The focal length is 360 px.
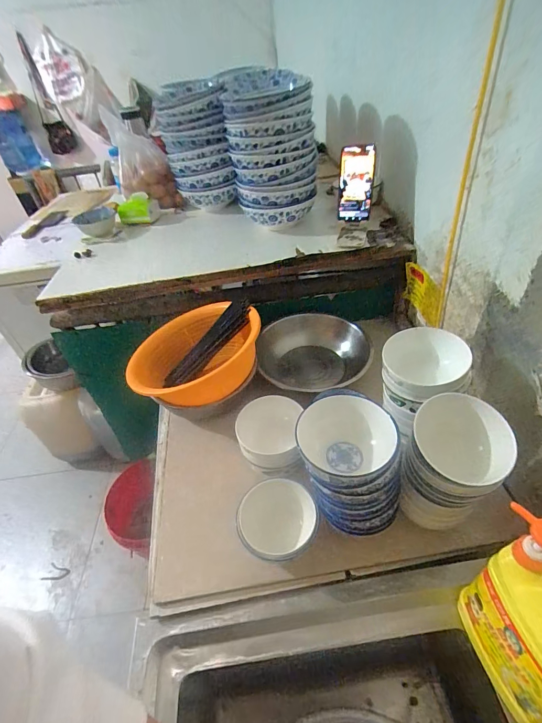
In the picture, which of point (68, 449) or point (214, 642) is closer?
point (214, 642)

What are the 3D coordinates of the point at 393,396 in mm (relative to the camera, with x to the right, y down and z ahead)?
(194, 55, 569)

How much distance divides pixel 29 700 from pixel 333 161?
1.882 meters

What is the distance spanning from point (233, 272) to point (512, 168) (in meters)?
0.549

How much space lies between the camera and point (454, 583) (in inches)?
21.05

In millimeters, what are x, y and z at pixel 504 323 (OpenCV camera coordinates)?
(375, -60, 576)

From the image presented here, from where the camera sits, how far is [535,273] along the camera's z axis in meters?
0.498

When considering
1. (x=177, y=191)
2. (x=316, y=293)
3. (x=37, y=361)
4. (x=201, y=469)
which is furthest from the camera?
(x=37, y=361)

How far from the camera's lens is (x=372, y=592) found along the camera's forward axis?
541 millimetres

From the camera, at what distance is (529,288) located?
1.692 ft

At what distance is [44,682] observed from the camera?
0.255m

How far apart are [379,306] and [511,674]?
76.3cm

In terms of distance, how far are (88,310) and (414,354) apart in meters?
0.768

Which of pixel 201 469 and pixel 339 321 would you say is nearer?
pixel 201 469

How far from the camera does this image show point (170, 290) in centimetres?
86.5

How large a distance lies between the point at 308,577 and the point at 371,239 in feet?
2.344

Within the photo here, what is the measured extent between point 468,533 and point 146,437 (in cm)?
98.8

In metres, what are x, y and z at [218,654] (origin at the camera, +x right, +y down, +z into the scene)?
(-0.075, 0.419, 0.513)

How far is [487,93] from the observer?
0.526 m

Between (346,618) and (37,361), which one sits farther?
(37,361)

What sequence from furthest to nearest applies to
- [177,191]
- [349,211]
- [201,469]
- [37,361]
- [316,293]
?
1. [37,361]
2. [177,191]
3. [316,293]
4. [349,211]
5. [201,469]

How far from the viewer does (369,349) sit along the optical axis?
0.848m

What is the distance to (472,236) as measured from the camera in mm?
624
